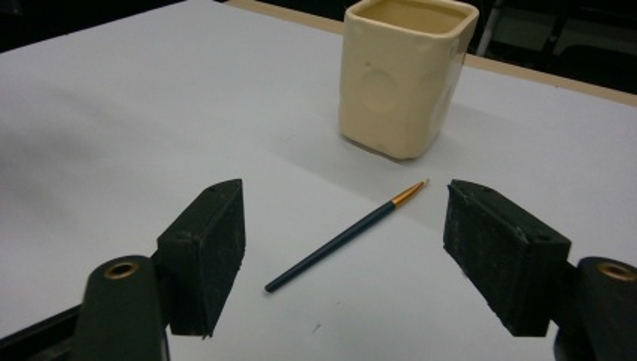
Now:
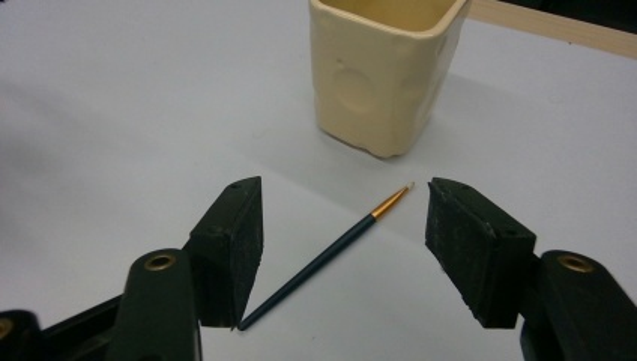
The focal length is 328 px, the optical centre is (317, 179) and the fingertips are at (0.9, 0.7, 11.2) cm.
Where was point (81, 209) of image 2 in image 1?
[114, 189]
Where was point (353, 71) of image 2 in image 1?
[379, 72]
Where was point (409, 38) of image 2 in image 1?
[429, 38]
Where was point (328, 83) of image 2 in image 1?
[355, 87]
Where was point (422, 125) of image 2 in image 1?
[434, 134]
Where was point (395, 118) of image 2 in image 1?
[413, 114]
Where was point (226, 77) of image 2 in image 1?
[257, 96]
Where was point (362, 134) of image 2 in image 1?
[382, 135]
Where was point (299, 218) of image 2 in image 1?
[322, 204]
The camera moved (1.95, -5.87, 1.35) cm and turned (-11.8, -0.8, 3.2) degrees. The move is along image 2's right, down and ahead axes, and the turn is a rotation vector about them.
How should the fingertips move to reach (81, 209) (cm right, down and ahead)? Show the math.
In image 1: (114, 189)
Lens distortion: small
With the camera's turn undone = (114, 189) rotated by (11.8, 0.8, -3.2) degrees = (117, 132)
Shift in y = 132 - 209 = -77 px
Pixels from centre = 132 - 179 = -47 px
Depth = (focal length × move down - pixels from centre × move ahead) / shift = (328 × (-5.87) - (-47) × 1.35) / (-77) = (-1925.36 - (-63.45)) / (-77) = -1861.91 / (-77) = 24.2 cm
Right of the camera ≈ -17.6 cm
Down from the camera ≈ 2.2 cm
From the fingertips = (right, down, depth) - fingertips = (-17.6, 2.2, 24.2) - (0.9, 0.7, 11.2) = (-18.5, 1.5, 13.0) cm
Between the fingers? no
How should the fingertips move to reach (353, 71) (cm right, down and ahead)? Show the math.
In image 1: (379, 72)
Lens distortion: small
With the camera's turn undone = (379, 72) rotated by (11.8, 0.8, -3.2) degrees = (381, -14)
Shift in y = -14 - 71 = -85 px
Pixels from centre = -14 - 179 = -193 px
Depth = (focal length × move down - pixels from centre × move ahead) / shift = (328 × (-5.87) - (-193) × 1.35) / (-85) = (-1925.36 - (-260.55)) / (-85) = -1664.81 / (-85) = 19.6 cm
Right of the camera = (x - centre x) × depth / focal length = (353 - 317) × 19.6 / 328 = 2.2 cm
Down from the camera = (y - centre y) × depth / focal length = (71 - 179) × 19.6 / 328 = -6.5 cm
From the fingertips = (right, down, depth) - fingertips = (2.2, -6.5, 19.6) - (0.9, 0.7, 11.2) = (1.3, -7.2, 8.4) cm
Between the fingers? no
